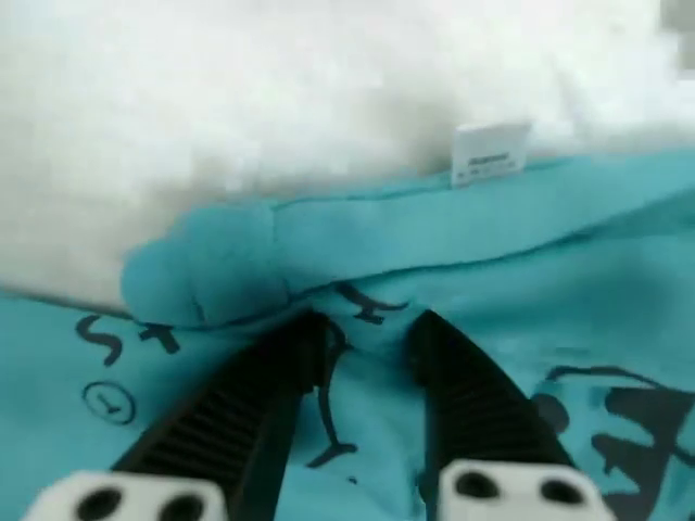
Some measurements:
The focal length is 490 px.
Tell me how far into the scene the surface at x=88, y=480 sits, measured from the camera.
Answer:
Around 7.3cm.
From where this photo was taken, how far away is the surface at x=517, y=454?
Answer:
Around 8.4cm.
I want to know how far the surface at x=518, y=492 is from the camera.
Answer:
Around 7.3cm.
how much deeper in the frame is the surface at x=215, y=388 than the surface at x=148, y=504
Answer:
Around 2.9cm.
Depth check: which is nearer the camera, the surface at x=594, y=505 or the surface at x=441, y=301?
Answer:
The surface at x=594, y=505.
